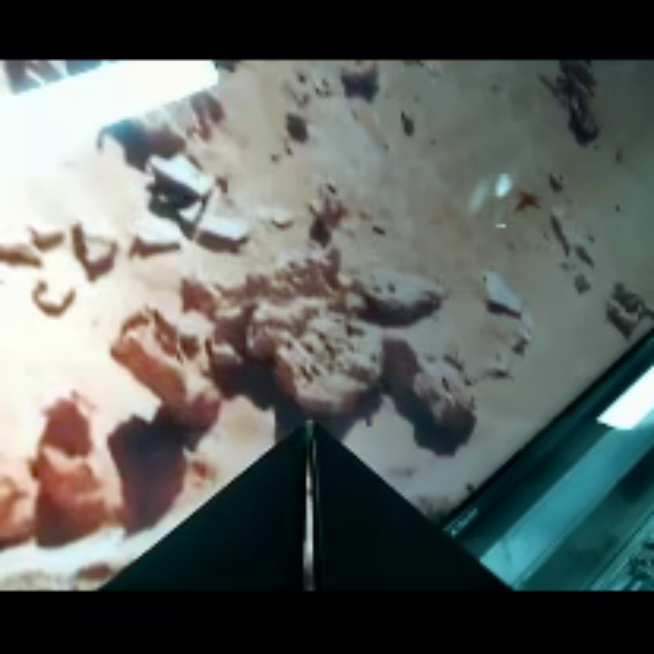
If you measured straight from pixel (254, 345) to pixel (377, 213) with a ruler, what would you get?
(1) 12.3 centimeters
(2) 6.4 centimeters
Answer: 1
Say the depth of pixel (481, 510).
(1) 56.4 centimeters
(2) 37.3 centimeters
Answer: 1
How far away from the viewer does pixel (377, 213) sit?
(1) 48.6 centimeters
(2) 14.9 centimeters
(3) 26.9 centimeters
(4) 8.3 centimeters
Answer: 1
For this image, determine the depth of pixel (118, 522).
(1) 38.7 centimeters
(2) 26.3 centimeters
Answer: 1
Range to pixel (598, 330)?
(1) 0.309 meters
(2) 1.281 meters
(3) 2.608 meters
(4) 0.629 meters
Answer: 4
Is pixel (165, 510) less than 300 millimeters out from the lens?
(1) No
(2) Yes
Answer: 1
